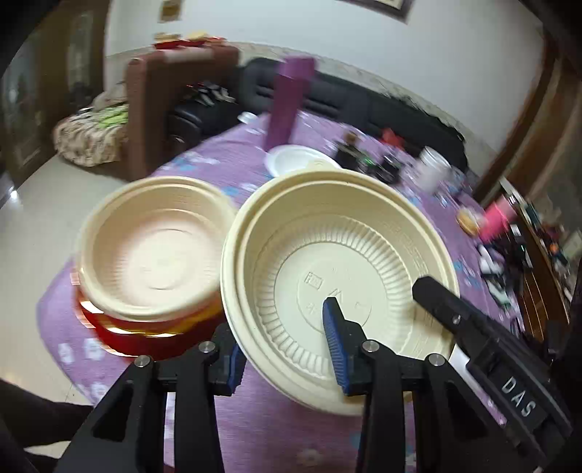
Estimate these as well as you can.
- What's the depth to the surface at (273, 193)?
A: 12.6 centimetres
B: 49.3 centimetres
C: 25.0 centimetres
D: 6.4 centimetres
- A
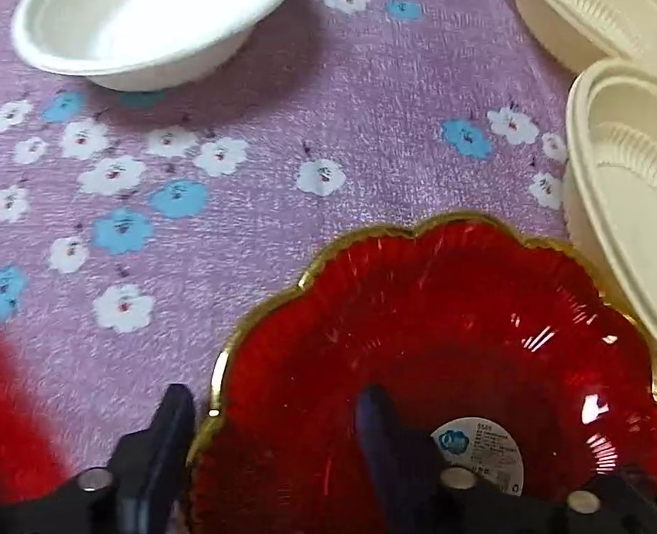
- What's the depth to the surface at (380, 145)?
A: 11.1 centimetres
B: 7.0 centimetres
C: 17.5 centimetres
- C
